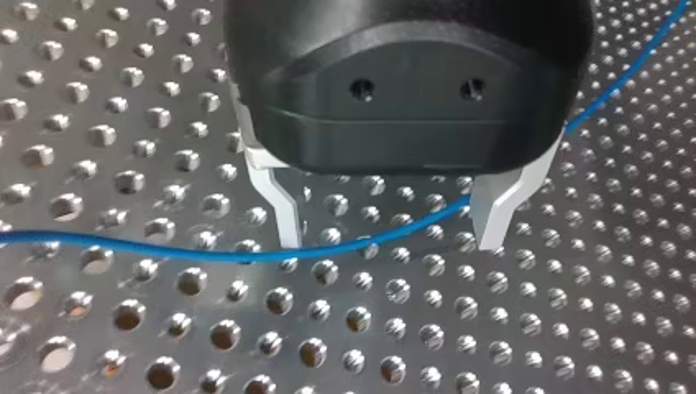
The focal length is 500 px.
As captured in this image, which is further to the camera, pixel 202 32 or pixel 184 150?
pixel 202 32

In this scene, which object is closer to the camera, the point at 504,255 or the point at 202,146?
the point at 202,146

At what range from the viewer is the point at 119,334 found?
0.475ft

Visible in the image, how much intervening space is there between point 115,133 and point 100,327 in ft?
0.221

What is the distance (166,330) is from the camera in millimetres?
150

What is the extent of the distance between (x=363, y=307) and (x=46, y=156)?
115mm

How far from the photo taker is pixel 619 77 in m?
0.298

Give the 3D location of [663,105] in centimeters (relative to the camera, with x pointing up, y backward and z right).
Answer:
(6.5, -30.7, 19.0)

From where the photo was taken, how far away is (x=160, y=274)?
0.156 metres

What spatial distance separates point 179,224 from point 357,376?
3.04 inches

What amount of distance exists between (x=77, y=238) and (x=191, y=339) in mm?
44

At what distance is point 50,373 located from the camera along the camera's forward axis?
0.135 metres

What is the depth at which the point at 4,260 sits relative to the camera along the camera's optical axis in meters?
0.143

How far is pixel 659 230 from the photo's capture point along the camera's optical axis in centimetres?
25.1

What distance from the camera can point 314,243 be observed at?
18.0 centimetres

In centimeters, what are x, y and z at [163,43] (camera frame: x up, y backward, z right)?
(6.7, -19.8, -7.5)

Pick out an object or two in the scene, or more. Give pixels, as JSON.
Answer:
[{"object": "blue cable", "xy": [164, 251]}]

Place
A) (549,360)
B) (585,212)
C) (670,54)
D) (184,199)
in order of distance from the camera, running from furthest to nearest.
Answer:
1. (670,54)
2. (585,212)
3. (549,360)
4. (184,199)
